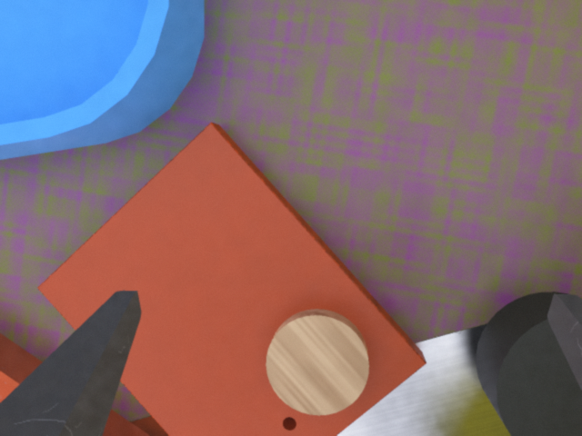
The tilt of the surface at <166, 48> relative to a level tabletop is 90 degrees.
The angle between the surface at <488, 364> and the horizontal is 90 degrees.
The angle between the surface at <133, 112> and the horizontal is 90 degrees.
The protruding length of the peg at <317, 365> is 0.01 meters.
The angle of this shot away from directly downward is 8 degrees.
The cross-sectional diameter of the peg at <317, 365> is 0.04 meters.
